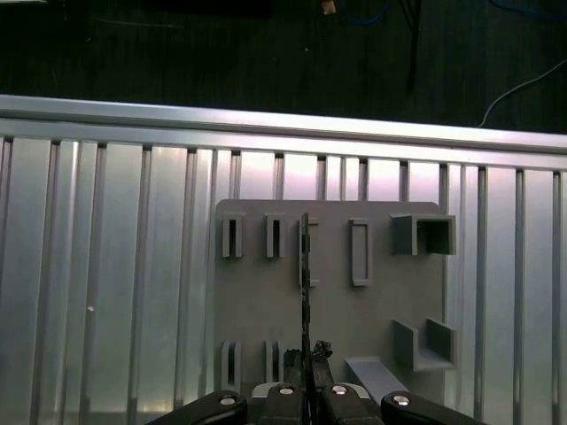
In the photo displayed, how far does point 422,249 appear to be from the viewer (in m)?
0.324

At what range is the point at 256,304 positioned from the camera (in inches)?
12.16

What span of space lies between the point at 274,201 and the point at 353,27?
1.105 metres

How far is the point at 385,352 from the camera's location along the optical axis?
1.035ft

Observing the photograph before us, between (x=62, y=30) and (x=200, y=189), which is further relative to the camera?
(x=62, y=30)

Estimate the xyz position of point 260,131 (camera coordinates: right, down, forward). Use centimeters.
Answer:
(-2.0, -7.9, 32.5)

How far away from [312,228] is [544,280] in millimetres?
238

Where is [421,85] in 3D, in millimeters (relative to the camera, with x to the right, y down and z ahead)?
(475, -452, 1194)

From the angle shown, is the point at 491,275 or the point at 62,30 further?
the point at 62,30

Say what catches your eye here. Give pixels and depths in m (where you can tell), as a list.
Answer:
- grey holder (372, 328): 0.316 m
- slatted table (107, 266): 0.304 m
- ram (303, 283)

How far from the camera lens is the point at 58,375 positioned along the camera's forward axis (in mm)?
299

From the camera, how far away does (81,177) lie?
0.305 meters

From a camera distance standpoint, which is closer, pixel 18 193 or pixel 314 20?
pixel 18 193

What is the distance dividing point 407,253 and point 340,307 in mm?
76

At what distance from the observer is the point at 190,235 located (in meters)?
0.312

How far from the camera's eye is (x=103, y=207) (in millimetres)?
306

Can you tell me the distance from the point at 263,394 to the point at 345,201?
0.229 metres

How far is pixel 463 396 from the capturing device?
327 mm
